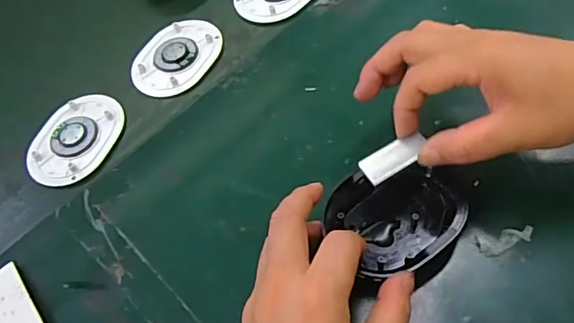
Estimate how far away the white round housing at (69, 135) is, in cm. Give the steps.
Opposite edges: (108, 96), (42, 185)
Physical size ≈ 9.2 cm
Size in pixels = √((108 - 42)² + (185 - 96)²) = 111 px
Focal length ≈ 500 px
Depth = focal length · physical size / size in pixels = 500 · 9.2 / 111 = 41.4 cm
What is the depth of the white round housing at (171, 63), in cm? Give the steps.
Opposite edges: (209, 22), (144, 94)
Physical size ≈ 8.8 cm
Size in pixels = √((209 - 144)² + (94 - 22)²) = 97 px
Depth = focal length · physical size / size in pixels = 500 · 8.8 / 97 = 45.4 cm
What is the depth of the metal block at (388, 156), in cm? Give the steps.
Opposite edges: (365, 175), (425, 138)
Physical size ≈ 4.3 cm
Size in pixels = √((425 - 365)² + (175 - 138)²) = 70 px
Depth = focal length · physical size / size in pixels = 500 · 4.3 / 70 = 30.7 cm
